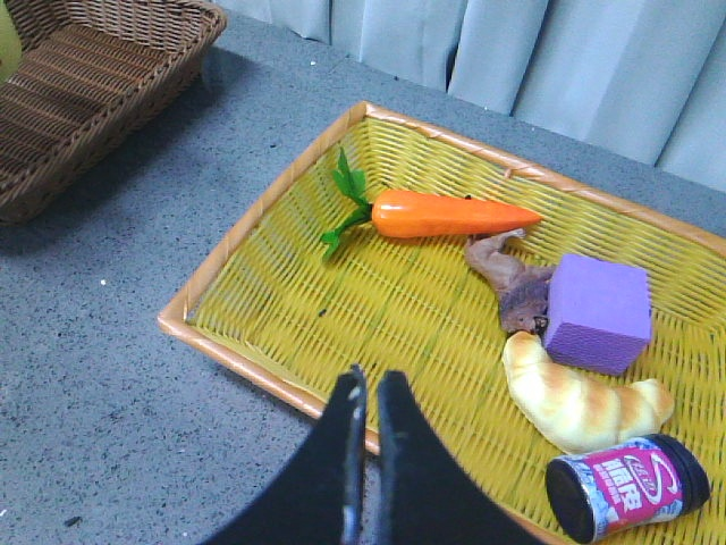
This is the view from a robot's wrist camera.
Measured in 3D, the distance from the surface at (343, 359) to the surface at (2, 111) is 0.42 meters.
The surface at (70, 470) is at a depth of 0.35 meters.
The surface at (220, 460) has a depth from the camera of 0.36 meters.
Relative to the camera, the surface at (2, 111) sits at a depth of 0.54 meters.
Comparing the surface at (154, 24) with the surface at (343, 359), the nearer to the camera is the surface at (343, 359).
